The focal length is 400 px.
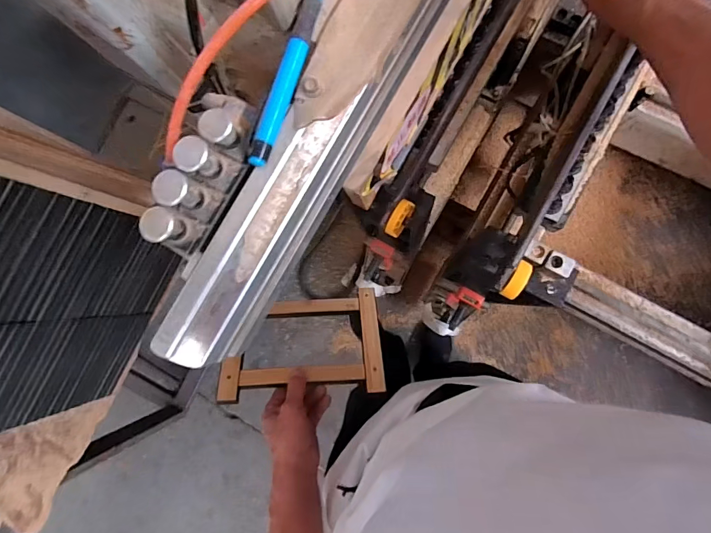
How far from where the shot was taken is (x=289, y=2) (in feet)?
0.76

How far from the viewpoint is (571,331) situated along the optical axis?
141.8cm

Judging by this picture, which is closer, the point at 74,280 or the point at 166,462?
the point at 74,280

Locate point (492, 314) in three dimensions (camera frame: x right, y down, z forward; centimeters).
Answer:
(49.4, 17.1, 147.0)

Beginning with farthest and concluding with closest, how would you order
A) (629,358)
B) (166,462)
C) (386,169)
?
(166,462) → (629,358) → (386,169)

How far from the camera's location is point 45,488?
0.88 m

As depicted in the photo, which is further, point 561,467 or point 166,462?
point 166,462

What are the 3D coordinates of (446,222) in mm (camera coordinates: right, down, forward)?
(284, -139, 1257)

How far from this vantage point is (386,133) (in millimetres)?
380

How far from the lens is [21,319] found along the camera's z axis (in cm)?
56.2

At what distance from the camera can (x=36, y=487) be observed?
34.58 inches

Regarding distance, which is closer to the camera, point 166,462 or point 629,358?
point 629,358

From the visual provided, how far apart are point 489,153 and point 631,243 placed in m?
0.59

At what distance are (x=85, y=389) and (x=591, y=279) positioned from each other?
4.030ft

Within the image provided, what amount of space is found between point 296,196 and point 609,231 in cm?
153.1

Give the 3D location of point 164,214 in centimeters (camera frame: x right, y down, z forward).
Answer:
(-10.3, -2.9, 21.7)

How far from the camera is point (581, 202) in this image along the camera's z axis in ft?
4.77

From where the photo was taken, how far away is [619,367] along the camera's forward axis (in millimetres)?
1410

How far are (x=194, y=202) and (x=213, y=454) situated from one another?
1644mm

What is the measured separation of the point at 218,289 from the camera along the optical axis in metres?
0.24

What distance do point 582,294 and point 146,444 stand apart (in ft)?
5.47

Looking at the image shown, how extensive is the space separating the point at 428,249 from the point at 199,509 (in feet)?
4.50

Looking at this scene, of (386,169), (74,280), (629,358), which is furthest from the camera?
(629,358)
